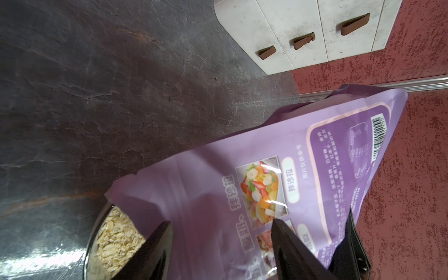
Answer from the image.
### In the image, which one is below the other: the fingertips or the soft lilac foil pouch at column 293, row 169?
The fingertips.

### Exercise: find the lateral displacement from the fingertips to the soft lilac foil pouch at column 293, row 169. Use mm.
Right: 58 mm.

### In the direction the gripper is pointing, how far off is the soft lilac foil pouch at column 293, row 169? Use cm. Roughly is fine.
Approximately 4 cm.

